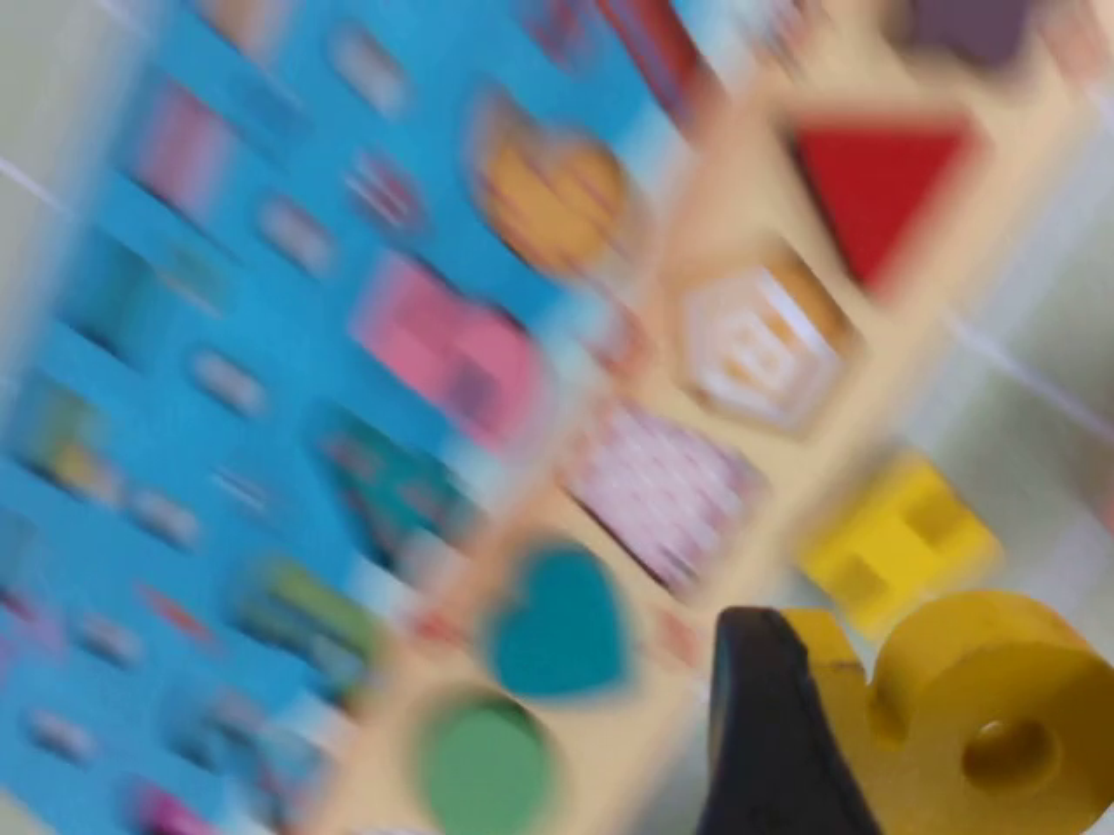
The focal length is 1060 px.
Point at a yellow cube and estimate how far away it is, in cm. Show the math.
Location: (907, 543)
Opposite edges: (840, 607), (960, 498)
Size in the image = sqrt((960 - 840)**2 + (607 - 498)**2) = 162 px
Actual size ~ 3.3 cm
Distance = focal length * actual size / size in the image = 1060 * 3.3 / 162 = 21.6 cm
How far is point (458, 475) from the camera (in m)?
0.249
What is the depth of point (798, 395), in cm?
23.5
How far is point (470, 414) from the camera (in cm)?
23.6
